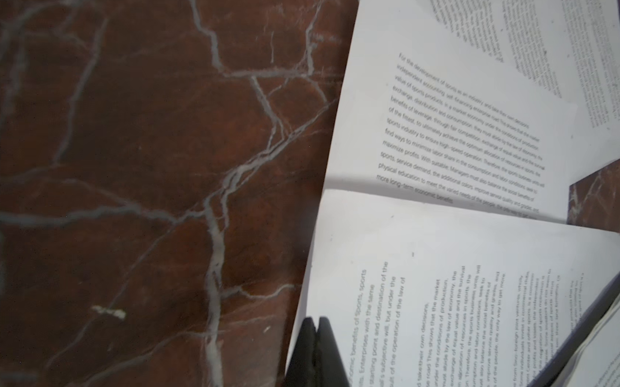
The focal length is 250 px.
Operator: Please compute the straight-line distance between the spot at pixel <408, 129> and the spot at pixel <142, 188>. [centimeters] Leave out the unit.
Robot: 14.2
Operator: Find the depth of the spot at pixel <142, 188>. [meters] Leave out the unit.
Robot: 0.106
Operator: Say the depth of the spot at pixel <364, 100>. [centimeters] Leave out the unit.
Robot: 14.0
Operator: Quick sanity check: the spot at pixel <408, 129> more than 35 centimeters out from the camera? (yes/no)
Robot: No.
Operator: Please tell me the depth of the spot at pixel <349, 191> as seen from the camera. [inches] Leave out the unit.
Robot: 5.2
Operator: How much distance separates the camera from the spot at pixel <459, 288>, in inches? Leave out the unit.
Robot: 6.0
